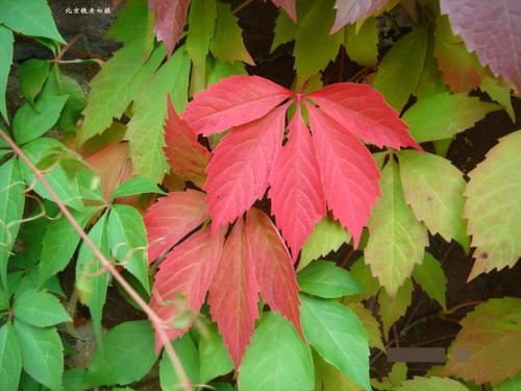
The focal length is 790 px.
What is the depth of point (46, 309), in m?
0.520
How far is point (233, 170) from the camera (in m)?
0.454
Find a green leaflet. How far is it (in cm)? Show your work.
Position in the image: (394, 234)
Endpoints: (392, 160), (394, 294)
Span in pixels = √((394 − 392)² + (294 − 160)²) = 134 px
Physical span ≈ 8.4 cm
Depth = focal length × physical span / span in pixels = 790 × 8.4 / 134 = 49.5 cm
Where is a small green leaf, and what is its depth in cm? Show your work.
Position in the image: (445, 116)
Endpoints: (407, 124), (497, 104)
Span in pixels = √((497 − 407)² + (124 − 104)²) = 92 px
Physical span ≈ 5.8 cm
Depth = focal length × physical span / span in pixels = 790 × 5.8 / 92 = 49.8 cm
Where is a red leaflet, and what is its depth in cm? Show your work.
Position in the image: (297, 187)
Endpoints: (295, 259), (299, 108)
Span in pixels = √((299 − 295)² + (259 − 108)²) = 151 px
Physical span ≈ 8.7 cm
Depth = focal length × physical span / span in pixels = 790 × 8.7 / 151 = 45.5 cm
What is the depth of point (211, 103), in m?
0.464
